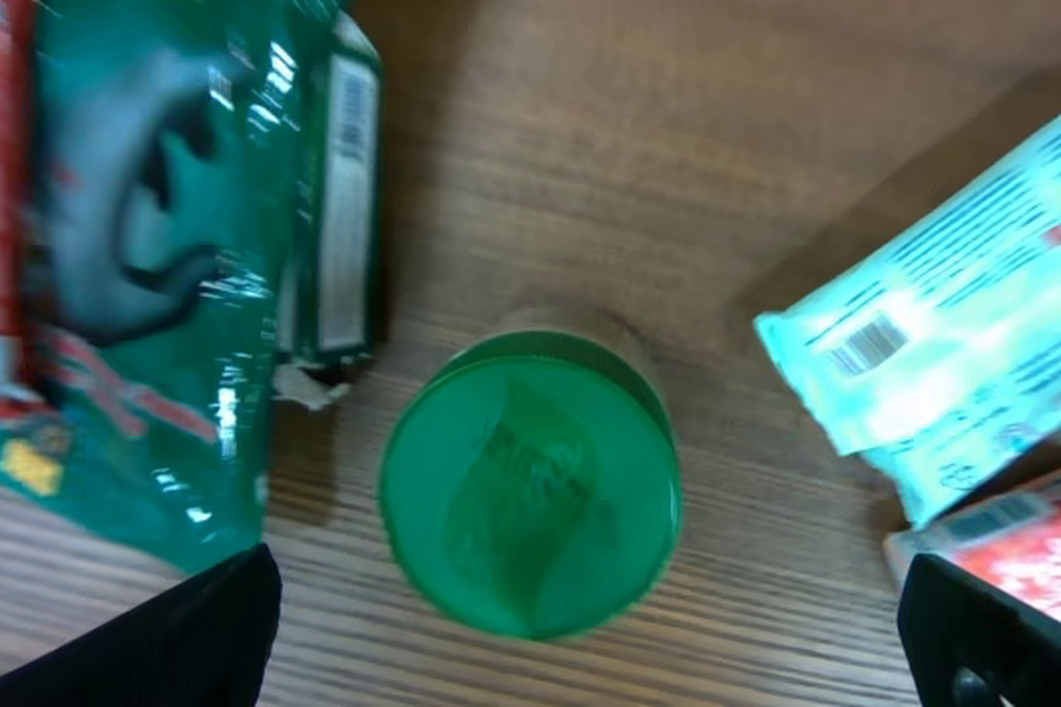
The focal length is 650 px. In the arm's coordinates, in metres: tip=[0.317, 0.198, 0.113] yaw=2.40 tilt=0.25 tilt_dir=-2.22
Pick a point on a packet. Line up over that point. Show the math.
Packet: at (1054, 285)
Where the gripper would land: (593, 481)
Gap right in the picture ≈ 0.123 m
Gap up in the picture ≈ 0.037 m
Picture right, in the arm's axes = (cos(yaw), sin(yaw)) = (cos(2.40), sin(2.40)) = (-0.737, 0.675)
Picture up, in the arm's axes = (-sin(yaw), cos(yaw)) = (-0.675, -0.737)
Move = gap right × picture right + gap up × picture up = 0.123 × (-0.737, 0.675) + 0.037 × (-0.675, -0.737) = (-0.116, 0.056) m
Target = tip + move = (0.317, 0.198) + (-0.116, 0.056) = (0.201, 0.254) m
Distance to move = √((-0.116)² + 0.056²) = 0.129 m
Lined up already (within 0.02 m)? 0.129 ≥ 0.02, so no
